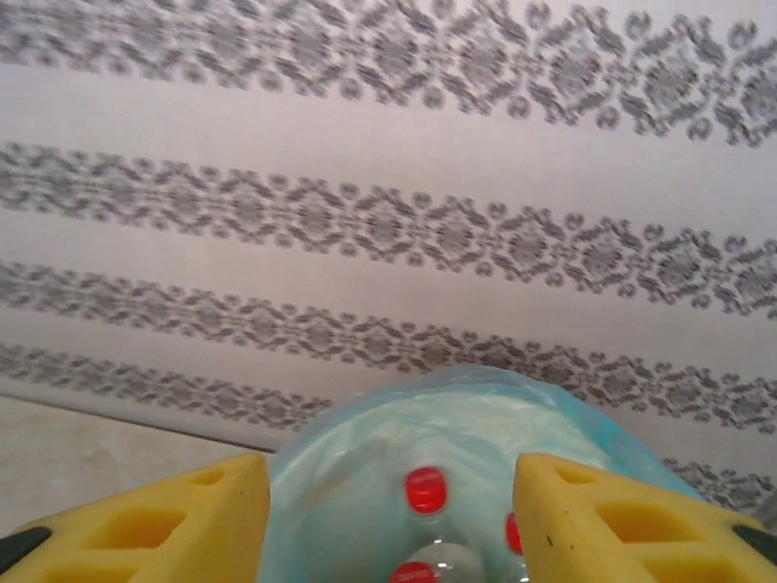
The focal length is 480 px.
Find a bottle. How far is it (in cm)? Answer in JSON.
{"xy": [514, 565], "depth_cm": 34.6}
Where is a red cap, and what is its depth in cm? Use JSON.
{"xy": [425, 486], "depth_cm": 32.8}
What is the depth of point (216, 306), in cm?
48.9
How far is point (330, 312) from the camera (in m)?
0.468
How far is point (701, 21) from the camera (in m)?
0.281
